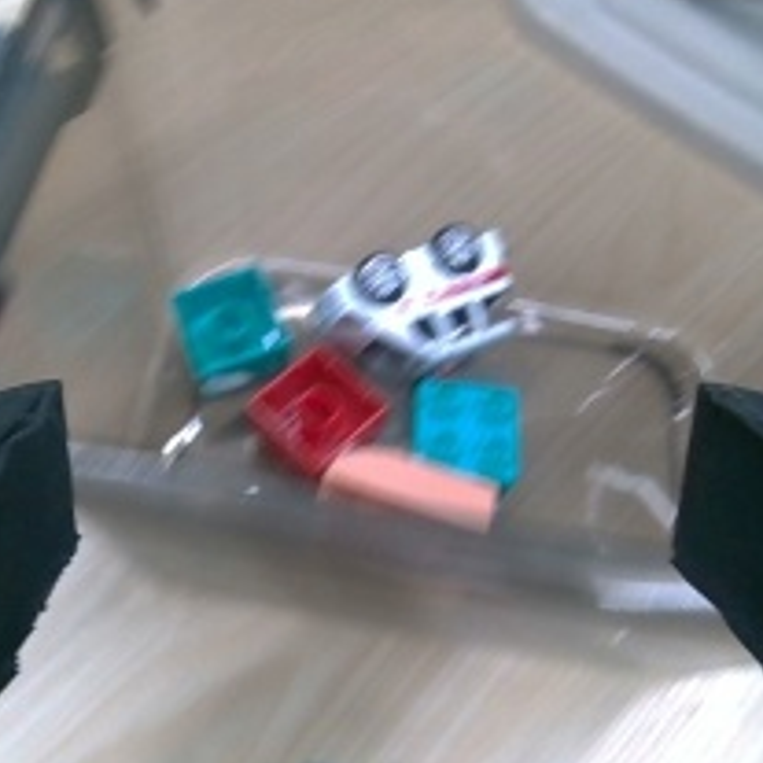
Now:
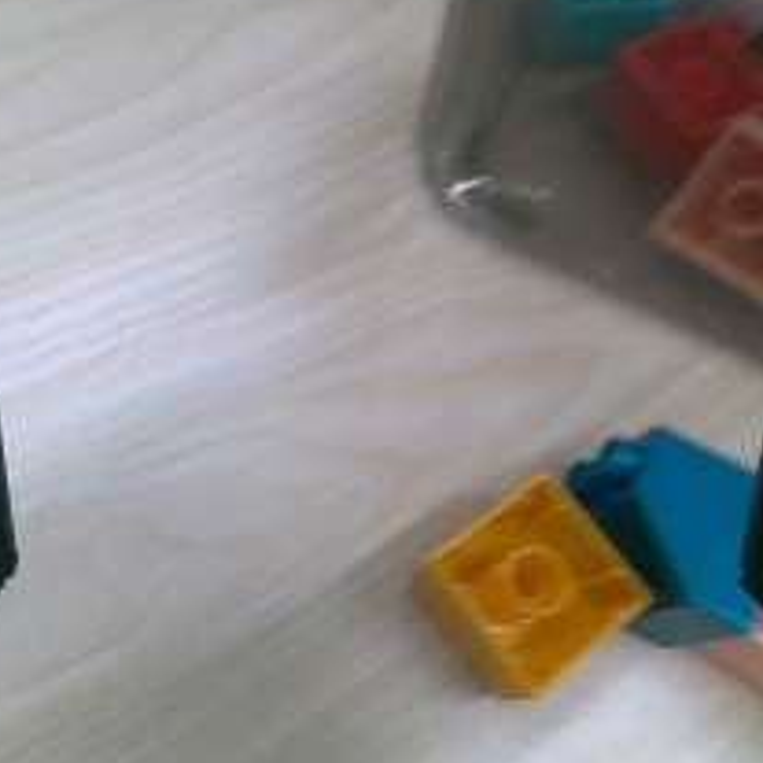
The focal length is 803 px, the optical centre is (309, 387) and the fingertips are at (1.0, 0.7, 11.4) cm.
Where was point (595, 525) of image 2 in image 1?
out of view
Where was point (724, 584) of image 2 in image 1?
out of view
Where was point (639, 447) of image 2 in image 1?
out of view
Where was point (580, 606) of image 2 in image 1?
out of view
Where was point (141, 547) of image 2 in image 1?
out of view
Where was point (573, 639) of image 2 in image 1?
out of view
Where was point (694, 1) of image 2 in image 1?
[308, 335]
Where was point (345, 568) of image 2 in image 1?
out of view
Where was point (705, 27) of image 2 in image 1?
[320, 355]
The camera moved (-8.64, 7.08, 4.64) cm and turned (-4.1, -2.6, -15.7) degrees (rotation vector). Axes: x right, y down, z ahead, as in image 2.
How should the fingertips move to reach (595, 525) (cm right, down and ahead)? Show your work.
Same point in image 1: out of view, so can't triangulate
Depth by eye ≈ 16.9 cm
Right of the camera = (x − centre x) × depth / focal length = (595 − 309) × 16.9 / 803 = 6.0 cm
Down from the camera = (y − centre y) × depth / focal length = (525 − 387) × 16.9 / 803 = 2.9 cm
From the fingertips = (right, down, depth) − fingertips = (6.0, 2.9, 16.9) − (1.0, 0.7, 11.4) = (5.0, 2.2, 5.5) cm
If I closed now, would that point be between the fingertips? no
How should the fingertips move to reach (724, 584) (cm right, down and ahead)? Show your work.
Same point in image 1: out of view, so can't triangulate
Depth by eye ≈ 14.8 cm
Right of the camera = (x − centre x) × depth / focal length = (724 − 309) × 14.8 / 803 = 7.6 cm
Down from the camera = (y − centre y) × depth / focal length = (584 − 387) × 14.8 / 803 = 3.6 cm
From the fingertips = (right, down, depth) − fingertips = (7.6, 3.6, 14.8) − (1.0, 0.7, 11.4) = (6.6, 2.9, 3.4) cm
If I closed now, would that point be between the fingertips? no
